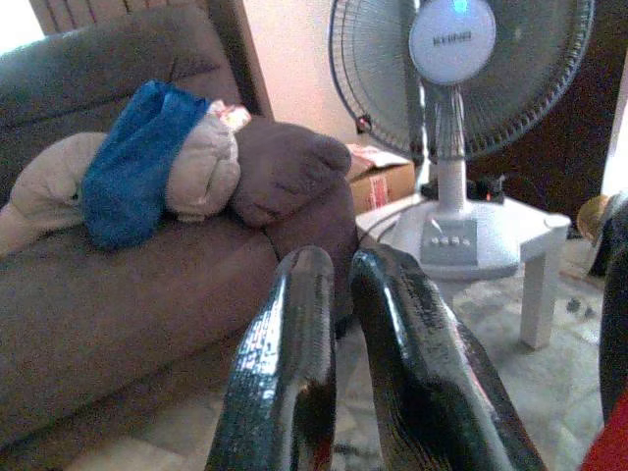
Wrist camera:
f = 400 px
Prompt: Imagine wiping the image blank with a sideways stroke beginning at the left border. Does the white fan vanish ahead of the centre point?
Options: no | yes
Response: no

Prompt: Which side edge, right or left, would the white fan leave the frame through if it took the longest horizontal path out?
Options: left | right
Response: left

